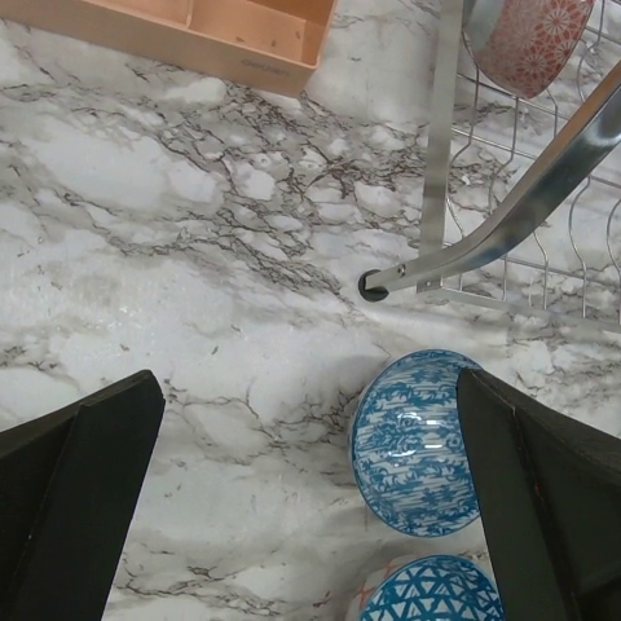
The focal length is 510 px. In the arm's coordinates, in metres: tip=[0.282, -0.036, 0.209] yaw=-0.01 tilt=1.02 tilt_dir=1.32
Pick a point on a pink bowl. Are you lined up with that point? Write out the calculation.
Pink bowl: pixel (523, 39)
Spot straight below the gripper: (212, 375)
Gap right in the image ~ 0.168 m
Gap up in the image ~ 0.204 m
Image right, in the arm's axes = (cos(yaw), sin(yaw)) = (cos(-0.01), sin(-0.01)) = (1.000, -0.010)
Image up, in the arm's axes = (-sin(yaw), cos(yaw)) = (0.010, 1.000)
Move = gap right * image right + gap up * image up = 0.168 * (1.000, -0.010) + 0.204 * (0.010, 1.000) = (0.170, 0.202) m
Goal = tip + move = (0.282, -0.036) + (0.170, 0.202) = (0.452, 0.166) m
Distance to move = sqrt(0.170**2 + 0.202**2) = 0.264 m
Lined up (within 0.02 m)? 0.264 >= 0.02, so no
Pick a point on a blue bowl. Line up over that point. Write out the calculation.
Blue bowl: pixel (408, 453)
Spot straight below the gripper: (212, 375)
Gap right in the image ~ 0.138 m
Gap up in the image ~ -0.058 m
Image right, in the arm's axes = (cos(yaw), sin(yaw)) = (cos(-0.01), sin(-0.01)) = (1.000, -0.010)
Image up, in the arm's axes = (-sin(yaw), cos(yaw)) = (0.010, 1.000)
Move = gap right * image right + gap up * image up = 0.138 * (1.000, -0.010) + (-0.058) * (0.010, 1.000) = (0.137, -0.059) m
Goal = tip + move = (0.282, -0.036) + (0.137, -0.059) = (0.419, -0.095) m
Distance to move = sqrt(0.137**2 + (-0.059)**2) = 0.149 m
Lined up to begin with (within 0.02 m)? 0.149 >= 0.02, so no
